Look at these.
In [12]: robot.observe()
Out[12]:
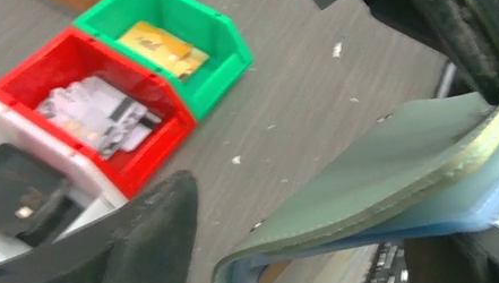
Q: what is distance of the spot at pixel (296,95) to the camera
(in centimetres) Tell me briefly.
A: Estimated at 65.3 cm.
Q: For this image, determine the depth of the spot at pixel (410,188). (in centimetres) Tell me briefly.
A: Approximately 8.5 cm.
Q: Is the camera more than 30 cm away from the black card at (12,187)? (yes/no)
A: yes
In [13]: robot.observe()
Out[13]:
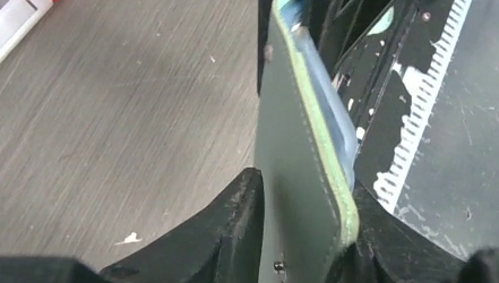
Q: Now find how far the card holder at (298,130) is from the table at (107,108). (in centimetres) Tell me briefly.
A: Close to 38.0 cm.
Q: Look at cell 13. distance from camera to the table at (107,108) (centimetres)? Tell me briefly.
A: Approximately 47.3 cm.
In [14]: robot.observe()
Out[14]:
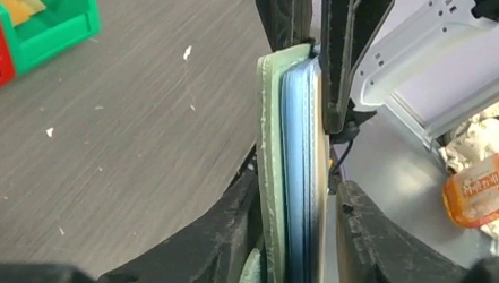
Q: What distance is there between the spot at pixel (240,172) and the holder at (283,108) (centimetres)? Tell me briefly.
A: Somewhere around 54.3 cm.
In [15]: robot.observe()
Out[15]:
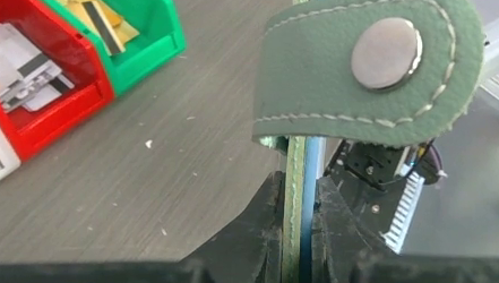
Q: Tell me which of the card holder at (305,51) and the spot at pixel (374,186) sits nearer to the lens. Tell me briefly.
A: That's the card holder at (305,51).
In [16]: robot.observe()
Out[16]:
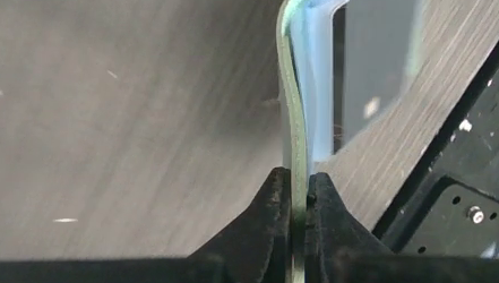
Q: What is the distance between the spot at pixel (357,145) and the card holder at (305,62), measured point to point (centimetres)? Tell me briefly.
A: roughly 12.5 cm
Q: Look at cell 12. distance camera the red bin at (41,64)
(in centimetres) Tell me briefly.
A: That's 56.9 cm.
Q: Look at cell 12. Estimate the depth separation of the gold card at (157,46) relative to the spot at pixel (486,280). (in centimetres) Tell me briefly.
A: 58.1 cm, approximately.
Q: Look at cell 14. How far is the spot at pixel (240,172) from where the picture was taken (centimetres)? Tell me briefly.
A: 65.2 cm or so.
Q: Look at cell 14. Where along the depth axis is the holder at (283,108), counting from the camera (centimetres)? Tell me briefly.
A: About 11.1 cm.
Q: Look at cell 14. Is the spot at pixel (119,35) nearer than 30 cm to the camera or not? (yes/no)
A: no
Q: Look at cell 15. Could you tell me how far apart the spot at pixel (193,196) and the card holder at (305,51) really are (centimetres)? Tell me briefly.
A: Close to 47.6 cm.
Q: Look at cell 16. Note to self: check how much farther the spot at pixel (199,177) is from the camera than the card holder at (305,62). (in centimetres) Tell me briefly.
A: That's about 9.7 cm.
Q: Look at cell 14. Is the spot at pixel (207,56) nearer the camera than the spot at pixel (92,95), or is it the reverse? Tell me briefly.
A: Looks like the spot at pixel (92,95).
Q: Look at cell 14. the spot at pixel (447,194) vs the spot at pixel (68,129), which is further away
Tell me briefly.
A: It would be the spot at pixel (447,194).
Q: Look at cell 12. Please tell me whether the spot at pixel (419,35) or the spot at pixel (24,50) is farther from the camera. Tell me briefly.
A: The spot at pixel (24,50), I'd say.
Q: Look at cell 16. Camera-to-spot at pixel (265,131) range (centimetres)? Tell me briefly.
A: Its depth is about 24.9 cm.
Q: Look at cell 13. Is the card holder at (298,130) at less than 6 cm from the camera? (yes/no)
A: no
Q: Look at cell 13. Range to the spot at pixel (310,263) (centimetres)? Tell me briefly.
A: About 11.5 cm.
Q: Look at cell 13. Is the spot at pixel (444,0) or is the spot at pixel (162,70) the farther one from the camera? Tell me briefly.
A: the spot at pixel (444,0)
